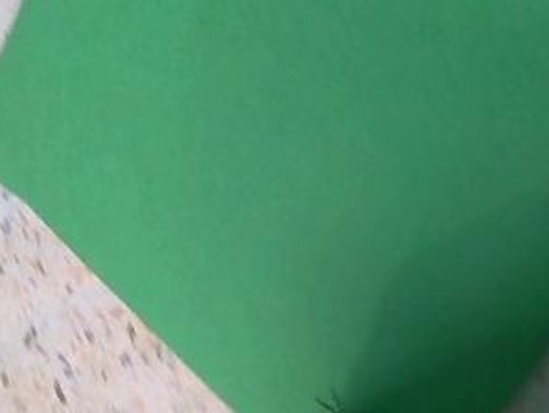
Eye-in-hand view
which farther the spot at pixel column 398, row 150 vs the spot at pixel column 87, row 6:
The spot at pixel column 87, row 6.
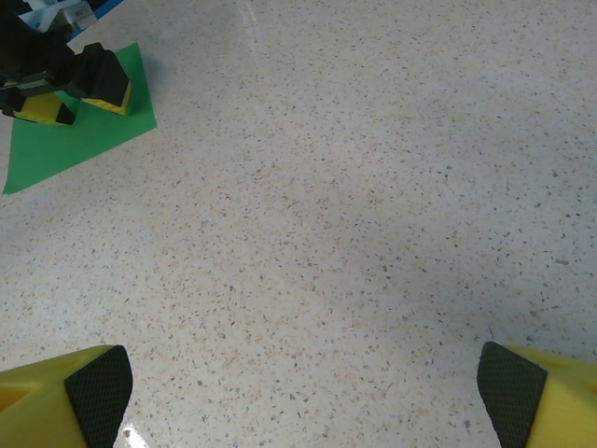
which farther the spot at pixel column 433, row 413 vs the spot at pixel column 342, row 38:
The spot at pixel column 342, row 38.
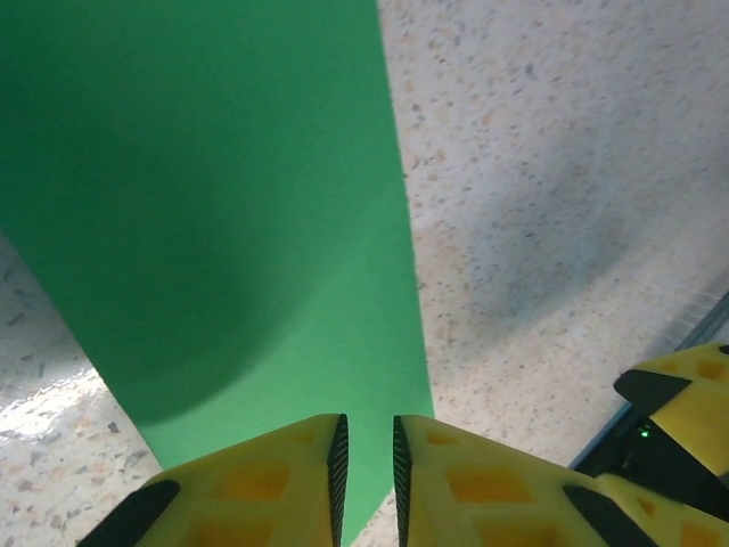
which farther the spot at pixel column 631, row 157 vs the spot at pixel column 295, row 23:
The spot at pixel column 631, row 157.
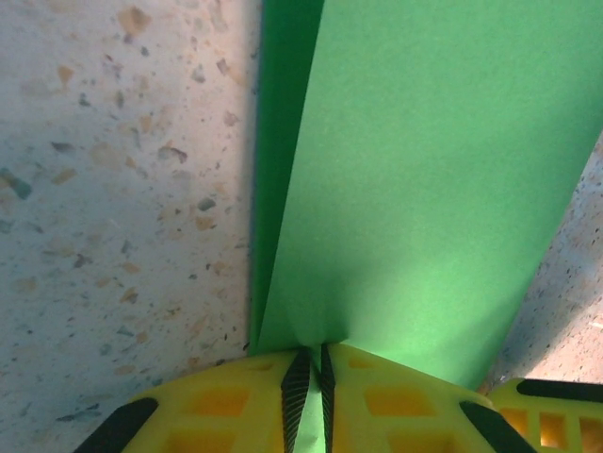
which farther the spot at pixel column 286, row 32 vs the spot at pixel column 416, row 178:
The spot at pixel column 416, row 178.
